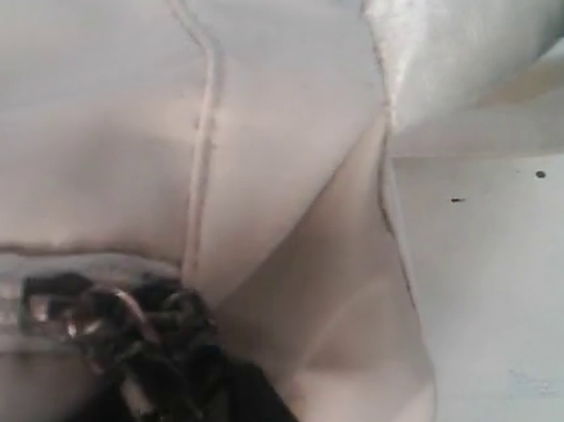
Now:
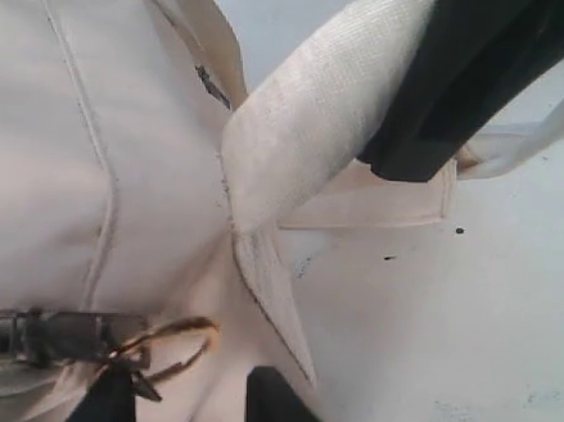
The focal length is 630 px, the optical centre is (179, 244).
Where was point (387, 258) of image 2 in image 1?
[454, 200]
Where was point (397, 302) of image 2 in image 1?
[466, 251]
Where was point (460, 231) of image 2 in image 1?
[541, 175]
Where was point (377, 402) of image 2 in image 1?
[441, 366]
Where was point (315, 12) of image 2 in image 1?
out of view
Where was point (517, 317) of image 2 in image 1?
out of view
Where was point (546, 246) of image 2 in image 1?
out of view
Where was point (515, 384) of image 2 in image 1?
out of view
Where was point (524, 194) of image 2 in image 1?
out of view
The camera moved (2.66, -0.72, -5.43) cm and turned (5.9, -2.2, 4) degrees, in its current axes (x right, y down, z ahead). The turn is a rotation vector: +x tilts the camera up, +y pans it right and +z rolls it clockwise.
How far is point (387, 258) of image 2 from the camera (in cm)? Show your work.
Match in image 1: (454, 200)
Lens distortion: small
Corrected for the turn = (454, 200) rotated by (-5.9, 2.2, -4) degrees = (481, 245)
Shift in x = 481 - 387 = 94 px
Pixels from centre = 481 - 179 = 302 px
Depth = (focal length * move right - pixels from centre * move ahead) / shift = (630 * 2.66 - 302 * (-5.43)) / 94 = (1675.8 - (-1639.86)) / 94 = 3315.66 / 94 = 35.3 cm
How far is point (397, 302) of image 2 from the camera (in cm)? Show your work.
Match in image 1: (466, 251)
Lens distortion: small
Corrected for the turn = (466, 251) rotated by (-5.9, 2.2, -4) degrees = (499, 295)
Shift in x = 499 - 397 = 102 px
Pixels from centre = 499 - 179 = 320 px
Depth = (focal length * move right - pixels from centre * move ahead) / shift = (630 * 2.66 - 320 * (-5.43)) / 102 = (1675.8 - (-1737.6)) / 102 = 3413.4 / 102 = 33.5 cm
